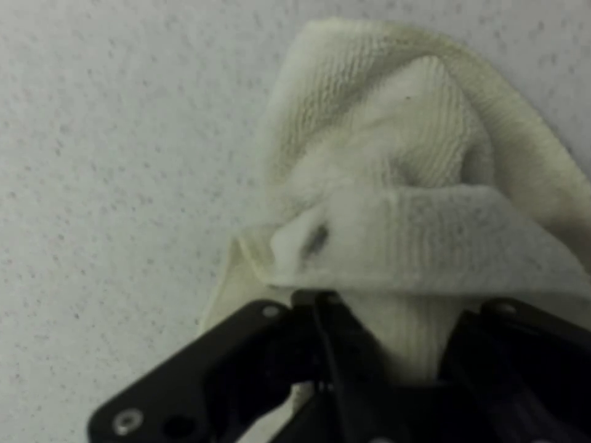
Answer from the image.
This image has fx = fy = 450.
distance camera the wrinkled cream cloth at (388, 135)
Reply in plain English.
Approximately 14.3 cm.
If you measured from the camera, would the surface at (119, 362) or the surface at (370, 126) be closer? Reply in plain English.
Going with the surface at (370, 126).
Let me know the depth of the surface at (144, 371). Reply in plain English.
Approximately 20.8 cm.
